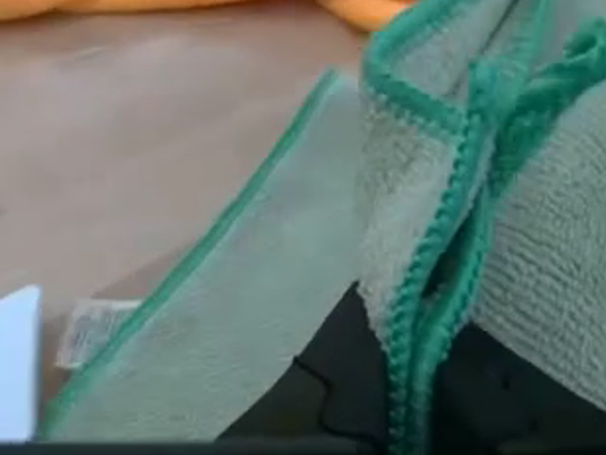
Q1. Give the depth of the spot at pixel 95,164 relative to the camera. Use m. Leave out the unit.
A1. 0.246

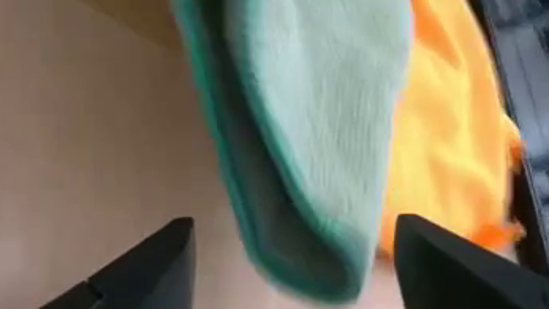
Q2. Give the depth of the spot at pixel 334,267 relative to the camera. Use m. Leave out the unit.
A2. 0.105

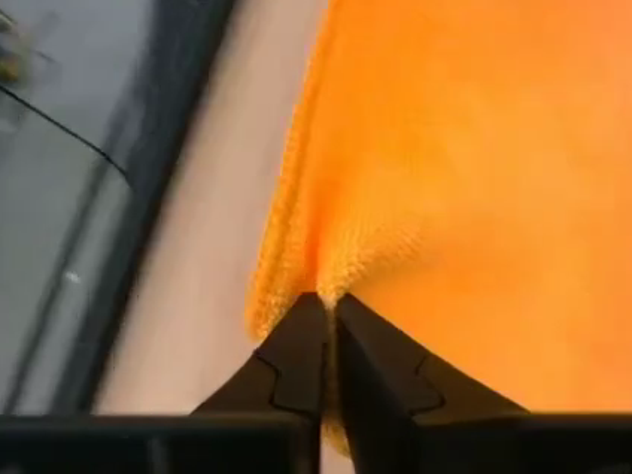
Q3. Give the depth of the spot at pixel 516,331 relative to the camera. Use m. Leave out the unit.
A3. 0.198

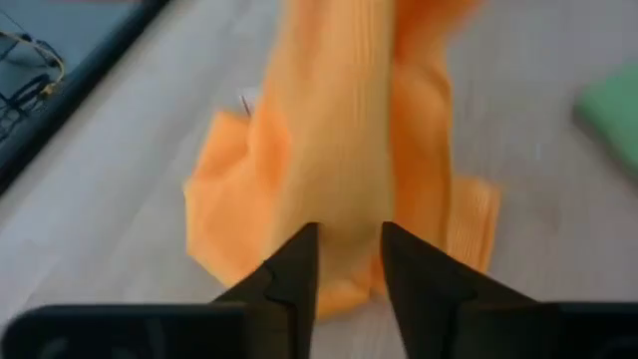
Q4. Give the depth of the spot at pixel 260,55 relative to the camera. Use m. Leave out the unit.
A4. 0.325

